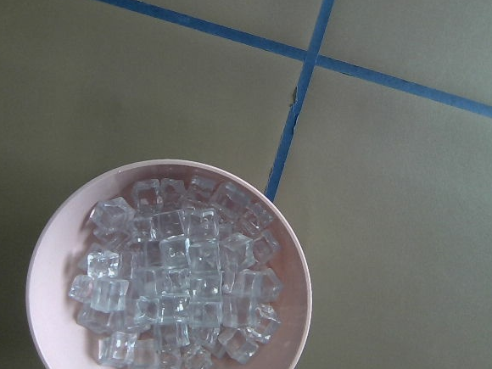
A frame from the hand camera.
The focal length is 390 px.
The z-distance from the camera to the ice cube near column 241, row 348 is 330 millimeters.
The ice cube near column 241, row 348 measures 32 millimeters across.
The pinkish bowl near column 64, row 343 appears at a camera distance of 302 millimeters.
